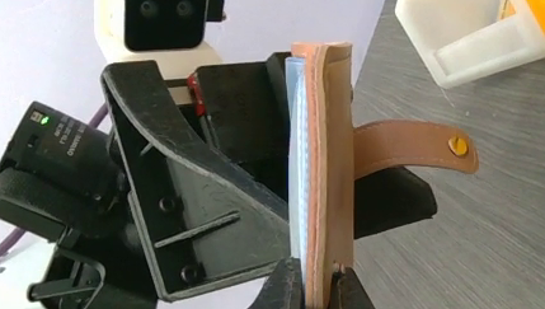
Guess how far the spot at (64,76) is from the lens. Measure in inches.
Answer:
That's 28.1 inches.
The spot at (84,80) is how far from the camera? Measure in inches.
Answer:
I'd say 28.2 inches.
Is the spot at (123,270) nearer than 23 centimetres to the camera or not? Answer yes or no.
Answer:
no
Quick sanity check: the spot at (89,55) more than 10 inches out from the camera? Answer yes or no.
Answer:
yes
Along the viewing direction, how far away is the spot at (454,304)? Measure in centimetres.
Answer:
About 35.3 centimetres.
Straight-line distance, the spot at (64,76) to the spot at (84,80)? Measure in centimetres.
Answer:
My estimate is 2.3 centimetres.
